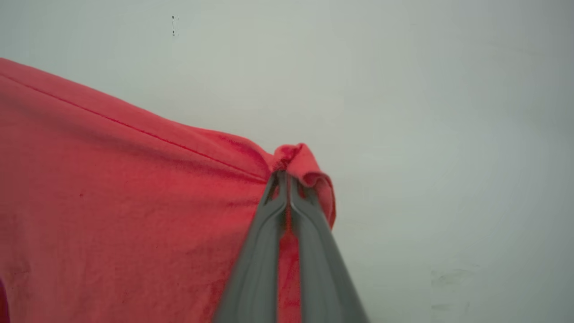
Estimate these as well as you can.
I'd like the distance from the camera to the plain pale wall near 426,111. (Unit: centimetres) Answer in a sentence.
Along the camera's viewing axis, the plain pale wall near 426,111 is 37.5cm out.

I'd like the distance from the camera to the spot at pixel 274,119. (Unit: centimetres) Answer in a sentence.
Along the camera's viewing axis, the spot at pixel 274,119 is 43.0cm out.

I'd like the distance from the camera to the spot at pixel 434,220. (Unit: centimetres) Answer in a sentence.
Along the camera's viewing axis, the spot at pixel 434,220 is 41.4cm out.

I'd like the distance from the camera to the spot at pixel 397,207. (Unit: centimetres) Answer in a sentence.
Along the camera's viewing axis, the spot at pixel 397,207 is 42.2cm out.

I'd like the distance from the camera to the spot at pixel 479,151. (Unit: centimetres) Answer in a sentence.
Along the camera's viewing axis, the spot at pixel 479,151 is 36.1cm out.

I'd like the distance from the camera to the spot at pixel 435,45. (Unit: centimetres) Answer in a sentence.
Along the camera's viewing axis, the spot at pixel 435,45 is 39.2cm out.

